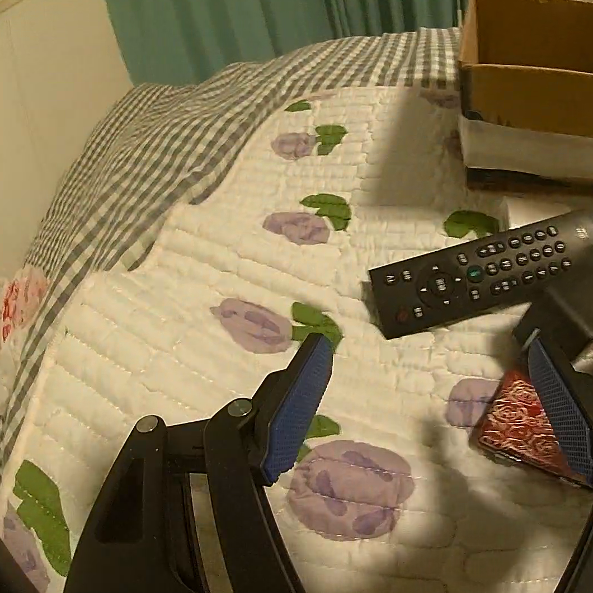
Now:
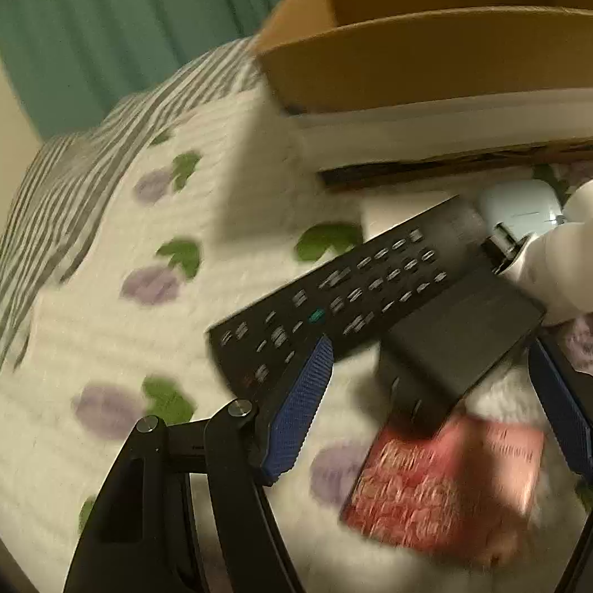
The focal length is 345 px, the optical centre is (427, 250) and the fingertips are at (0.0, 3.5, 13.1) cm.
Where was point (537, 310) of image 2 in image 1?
out of view
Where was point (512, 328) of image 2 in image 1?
out of view
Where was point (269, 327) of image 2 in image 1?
[432, 276]
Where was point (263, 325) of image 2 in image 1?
[427, 273]
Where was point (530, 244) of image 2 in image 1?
out of view
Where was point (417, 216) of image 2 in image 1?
[554, 217]
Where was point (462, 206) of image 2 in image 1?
[584, 217]
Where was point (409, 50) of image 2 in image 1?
[572, 97]
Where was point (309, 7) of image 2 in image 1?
[473, 33]
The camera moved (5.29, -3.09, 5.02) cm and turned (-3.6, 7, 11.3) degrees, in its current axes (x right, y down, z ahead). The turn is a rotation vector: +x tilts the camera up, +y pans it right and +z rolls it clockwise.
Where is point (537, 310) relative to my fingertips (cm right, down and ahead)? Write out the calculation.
In image 1: out of view, so can't triangulate
Depth by eye ~ 13.8 cm
Right of the camera ~ 4.6 cm
Down from the camera ~ 2.5 cm
From the fingertips = (right, down, depth) - fingertips = (4.6, 2.5, 13.8) - (0.0, 3.5, 13.1) = (4.6, -1.0, 0.7) cm
Is that point where the fingertips would close? maybe
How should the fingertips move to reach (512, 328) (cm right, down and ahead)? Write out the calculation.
In image 1: out of view, so can't triangulate
Depth by eye ~ 12.9 cm
Right of the camera = (x - centre x) * depth / focal length = (512 - 427) * 12.9 / 345 = 3.2 cm
Down from the camera = (y - centre y) * depth / focal length = (328 - 250) * 12.9 / 345 = 2.9 cm
From the fingertips = (right, down, depth) - fingertips = (3.2, 2.9, 12.9) - (0.0, 3.5, 13.1) = (3.2, -0.6, -0.2) cm
Is that point where the fingertips would close? maybe
